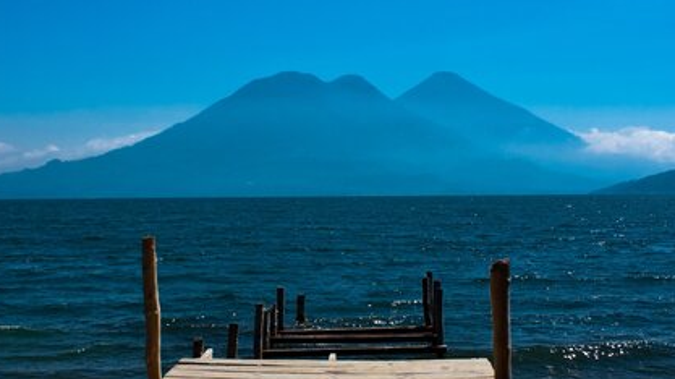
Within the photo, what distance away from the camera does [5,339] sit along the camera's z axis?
20862 mm

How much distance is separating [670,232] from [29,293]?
54.9 meters

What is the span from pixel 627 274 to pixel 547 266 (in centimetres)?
466

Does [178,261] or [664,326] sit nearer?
[664,326]

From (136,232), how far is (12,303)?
42.9 metres

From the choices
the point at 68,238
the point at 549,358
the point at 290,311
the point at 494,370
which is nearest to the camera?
the point at 494,370

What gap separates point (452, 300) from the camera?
28327mm

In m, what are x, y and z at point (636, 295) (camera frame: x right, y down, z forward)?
(10.89, 3.87, 29.56)

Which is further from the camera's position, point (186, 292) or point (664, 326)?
point (186, 292)

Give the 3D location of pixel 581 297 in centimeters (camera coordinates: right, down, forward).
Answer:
(881, 390, 2926)

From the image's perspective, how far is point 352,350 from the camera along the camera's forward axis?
1383 cm

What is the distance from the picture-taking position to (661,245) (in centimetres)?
5437

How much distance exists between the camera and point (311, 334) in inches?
575

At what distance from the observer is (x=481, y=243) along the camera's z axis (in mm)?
56147

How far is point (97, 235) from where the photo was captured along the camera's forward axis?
65120 mm

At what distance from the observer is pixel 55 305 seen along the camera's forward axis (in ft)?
88.2

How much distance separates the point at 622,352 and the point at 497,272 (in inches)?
455

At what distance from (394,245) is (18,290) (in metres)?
29.2

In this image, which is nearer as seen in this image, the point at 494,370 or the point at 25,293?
the point at 494,370

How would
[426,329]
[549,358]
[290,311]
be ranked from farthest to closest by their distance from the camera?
[290,311]
[549,358]
[426,329]

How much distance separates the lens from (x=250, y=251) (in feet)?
162

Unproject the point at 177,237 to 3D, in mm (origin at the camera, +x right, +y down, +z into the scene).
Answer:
(-12663, 3791, 63153)

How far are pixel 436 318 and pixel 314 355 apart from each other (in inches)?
102
